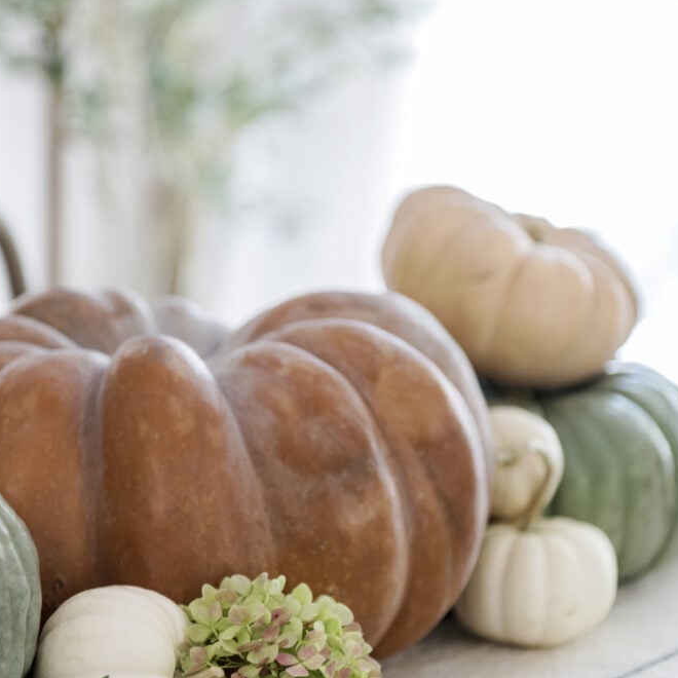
Prompt: Depth estimate for the pumpkin stem at <540, 490>, please. Reply in plain English.
Response: Roughly 102 centimetres from the viewpoint.

Prompt: Less than 200 centimetres from the camera: is that where the point at <388, 425> is?
Response: Yep.

Prompt: How far would I have to move to get from the pumpkin stem at <540, 490> to the point at <587, 267> in a straight line? Reply in plain English.
Response: approx 19 centimetres

Prompt: Along the viewing direction, how far away is the point at <424, 520>? Reply in plain English.
Response: About 91 centimetres.

Prompt: Distance from the point at <424, 520> to the point at <134, 516>? Reply in plain English.
Response: Best guess: 15 centimetres.

Prompt: How far away does the point at <134, 516> sit from the point where this was shot? Reply in plain English.
Response: I'd say 85 centimetres.

